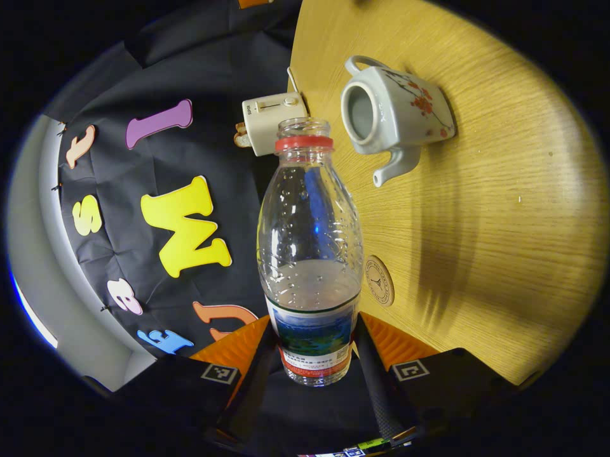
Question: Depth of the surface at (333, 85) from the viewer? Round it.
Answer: About 9 in from the camera.

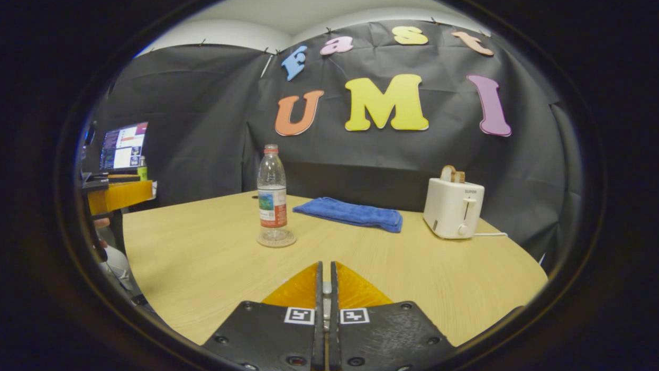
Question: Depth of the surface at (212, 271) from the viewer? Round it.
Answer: About 7 in from the camera.

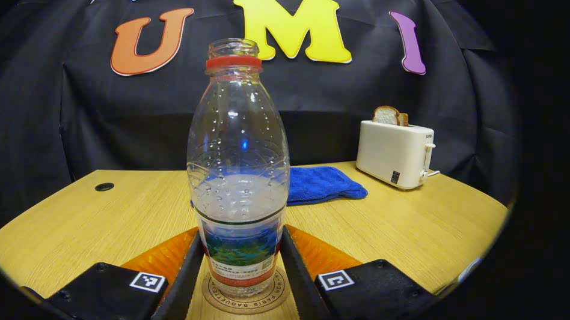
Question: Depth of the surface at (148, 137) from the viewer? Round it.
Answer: About 16 in from the camera.

